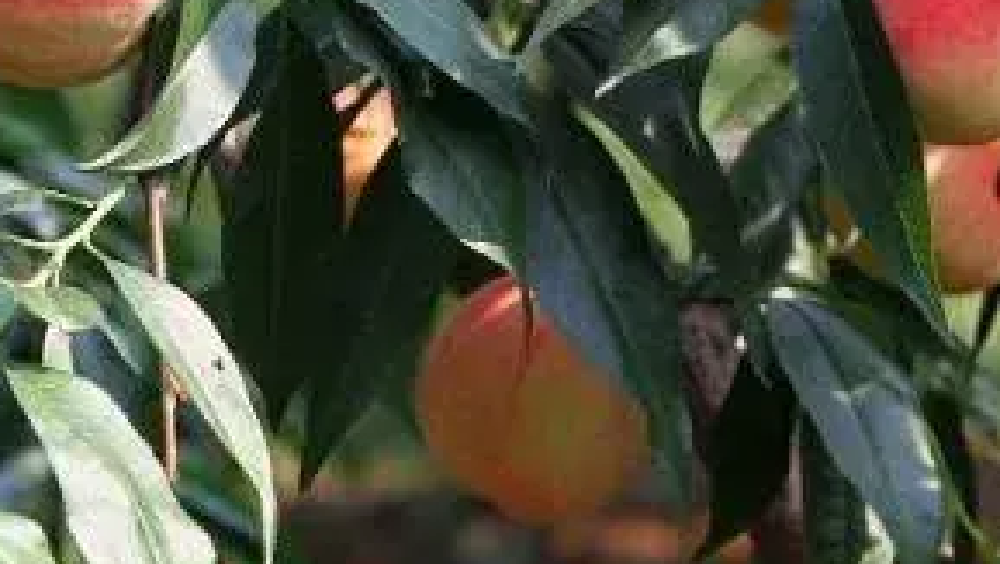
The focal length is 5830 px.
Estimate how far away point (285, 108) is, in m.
1.630
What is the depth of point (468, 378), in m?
1.802
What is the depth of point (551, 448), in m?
1.803
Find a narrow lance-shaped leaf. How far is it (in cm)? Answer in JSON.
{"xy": [140, 541], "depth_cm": 142.9}
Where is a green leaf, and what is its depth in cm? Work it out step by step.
Pixel: (607, 282)
Opposite edges: (544, 115), (690, 489)
Span in the image = √((690 - 544)² + (489 - 115)²) = 401 px
Real span ≈ 11.1 cm
Depth = focal length × real span / span in the image = 5830 × 11.1 / 401 = 161.4 cm
